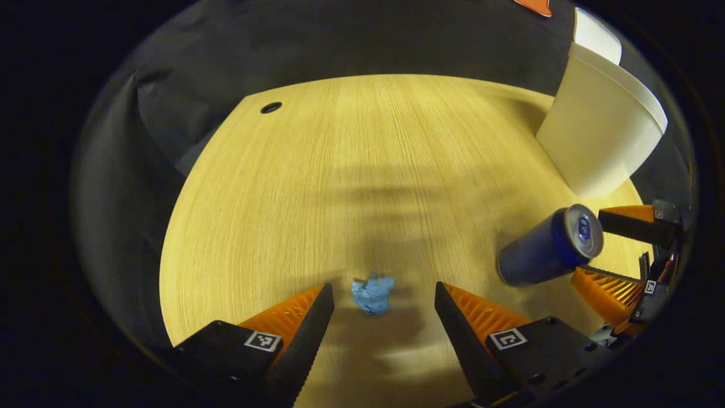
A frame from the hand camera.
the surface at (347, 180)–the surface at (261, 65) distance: 0.419 m
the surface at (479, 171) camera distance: 0.249 m
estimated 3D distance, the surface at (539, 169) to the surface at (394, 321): 0.331 m
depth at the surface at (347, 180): 0.255 m
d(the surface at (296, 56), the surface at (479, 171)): 0.466 m
